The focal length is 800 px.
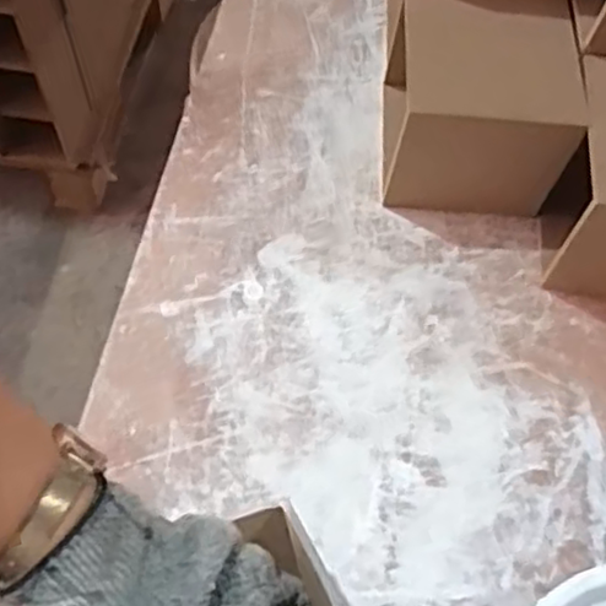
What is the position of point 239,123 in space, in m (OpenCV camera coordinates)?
(-0.047, -0.134, 0.578)

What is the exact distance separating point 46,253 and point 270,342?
896 mm

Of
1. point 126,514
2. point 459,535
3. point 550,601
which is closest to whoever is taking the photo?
point 126,514

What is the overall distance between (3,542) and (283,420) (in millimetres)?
202

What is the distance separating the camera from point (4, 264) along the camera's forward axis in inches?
50.89

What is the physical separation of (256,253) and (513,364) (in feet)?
0.585

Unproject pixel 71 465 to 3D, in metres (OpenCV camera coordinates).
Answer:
(-0.093, 0.063, 0.339)

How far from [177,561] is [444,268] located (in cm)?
26.7

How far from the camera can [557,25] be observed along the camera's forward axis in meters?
0.488

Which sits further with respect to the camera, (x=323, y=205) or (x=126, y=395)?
(x=323, y=205)

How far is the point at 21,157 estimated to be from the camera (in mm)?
1224

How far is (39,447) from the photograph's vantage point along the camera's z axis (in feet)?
1.077

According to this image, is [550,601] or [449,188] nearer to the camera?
[550,601]

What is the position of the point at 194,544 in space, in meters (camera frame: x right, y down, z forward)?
(-0.047, 0.100, 0.369)

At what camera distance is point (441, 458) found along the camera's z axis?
0.491 meters

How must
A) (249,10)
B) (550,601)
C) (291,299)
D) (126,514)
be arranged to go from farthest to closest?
1. (249,10)
2. (291,299)
3. (550,601)
4. (126,514)

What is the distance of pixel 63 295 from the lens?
1.262 metres

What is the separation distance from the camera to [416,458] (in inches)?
19.34

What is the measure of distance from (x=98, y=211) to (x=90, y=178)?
10.3 centimetres

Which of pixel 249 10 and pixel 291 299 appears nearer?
pixel 291 299

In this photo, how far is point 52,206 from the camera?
137.6cm

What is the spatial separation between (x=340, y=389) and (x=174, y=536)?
6.34 inches

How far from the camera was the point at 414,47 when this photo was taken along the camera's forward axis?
489 millimetres
